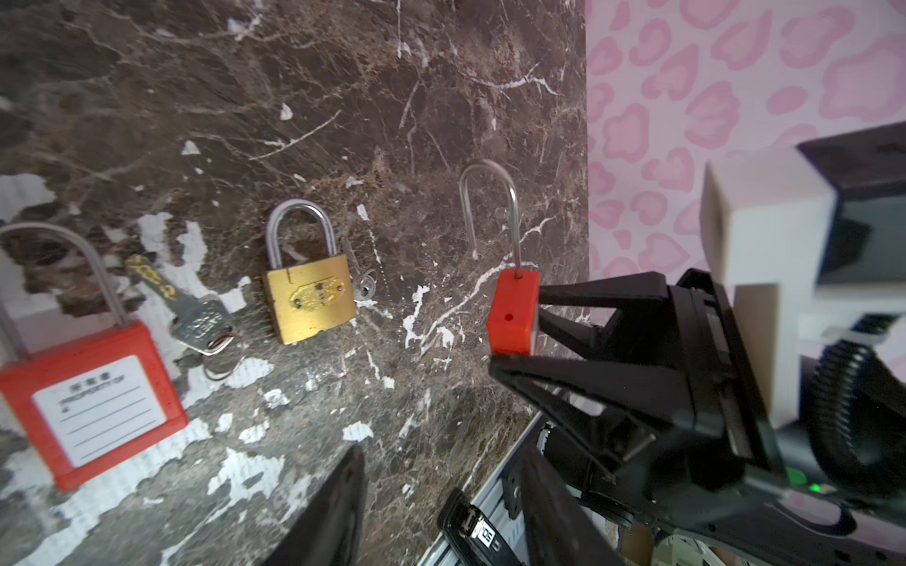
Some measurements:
(1) If the shackle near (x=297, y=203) is tapped gently on its left side as the camera sees it, so it shifts a bit, are the orange lock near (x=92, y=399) and the shackle further apart or closer together afterwards?
Solution: Further apart.
(2) Which way, right or left, should the view swing so the shot moves off the orange lock and onto the brass padlock?
Solution: Right.
(3) Turning the camera which way, left or right, would fail to move the brass padlock toward the centre of the frame?
Solution: Right.
(4) To slide the shackle toward the centre of the photo, which side of it should I push, left or right?
Solution: Left.
(5) Would the key near (x=203, y=327) be left of centre in a horizontally flipped copy of this image?
Solution: No.
